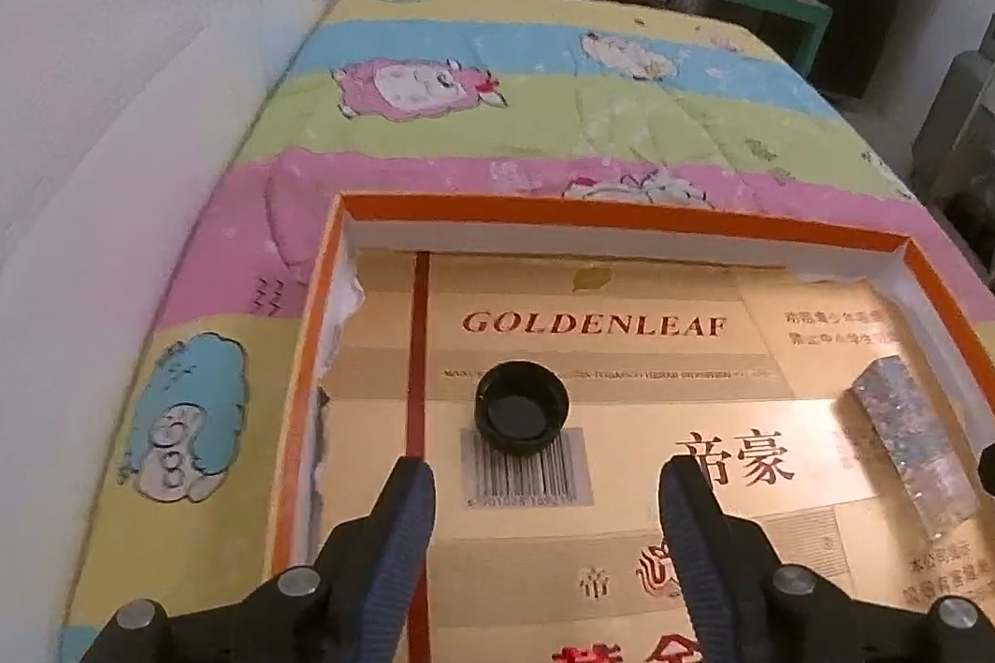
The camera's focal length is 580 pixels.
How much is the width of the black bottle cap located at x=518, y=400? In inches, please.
1.2 in.
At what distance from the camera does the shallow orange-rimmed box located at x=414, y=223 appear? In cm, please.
23.7 cm.
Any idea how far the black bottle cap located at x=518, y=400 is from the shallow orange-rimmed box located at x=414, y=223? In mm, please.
95 mm.
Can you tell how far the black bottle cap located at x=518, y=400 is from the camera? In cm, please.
19.1 cm.
